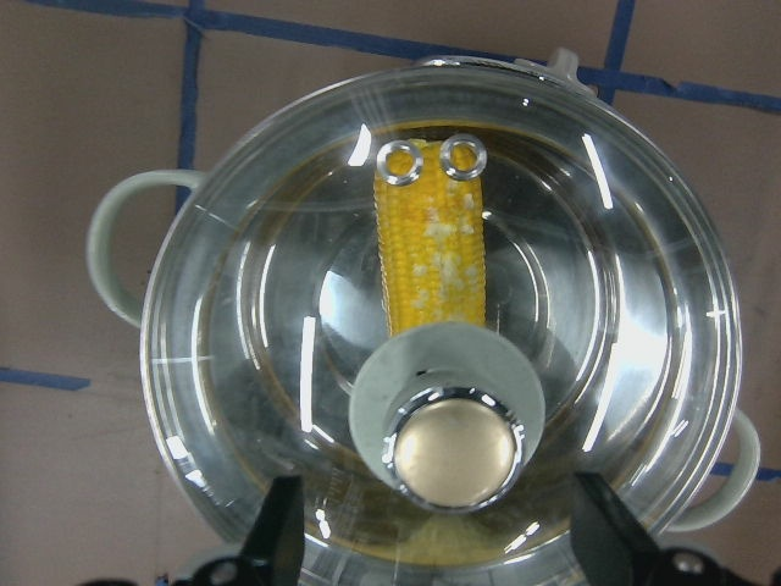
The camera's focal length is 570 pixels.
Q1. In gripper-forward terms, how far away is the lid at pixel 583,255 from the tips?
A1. 13.7 centimeters

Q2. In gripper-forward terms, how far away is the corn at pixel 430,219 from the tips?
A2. 8.7 centimeters

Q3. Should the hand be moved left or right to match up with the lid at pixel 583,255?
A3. Right

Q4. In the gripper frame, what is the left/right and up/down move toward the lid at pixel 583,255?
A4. Right 8.5 centimeters and up 6.2 centimeters

